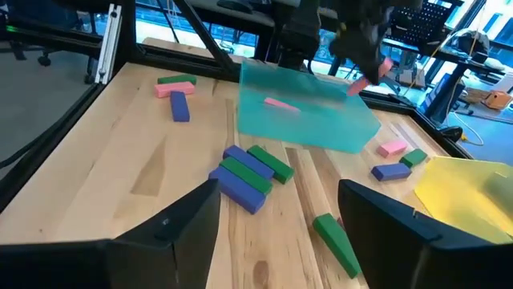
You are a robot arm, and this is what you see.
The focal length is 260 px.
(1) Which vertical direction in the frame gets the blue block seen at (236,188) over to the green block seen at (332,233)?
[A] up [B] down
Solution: [B]
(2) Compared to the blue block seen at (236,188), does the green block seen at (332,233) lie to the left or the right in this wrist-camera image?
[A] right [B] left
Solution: [A]
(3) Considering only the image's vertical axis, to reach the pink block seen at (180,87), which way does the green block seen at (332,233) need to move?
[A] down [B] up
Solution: [B]
